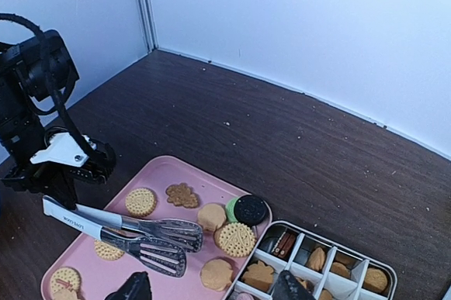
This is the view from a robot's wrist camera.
To fit around the round golden cookie at pixel (141, 201), the fingers should spread 4.6 centimetres.
The distance separating the round golden cookie at pixel (141, 201) and the white divided plastic box at pixel (348, 292) is roughly 30.9 centimetres.
For the white divided plastic box at pixel (348, 292) versus the round golden cookie at pixel (141, 201), closer to the camera is the white divided plastic box.
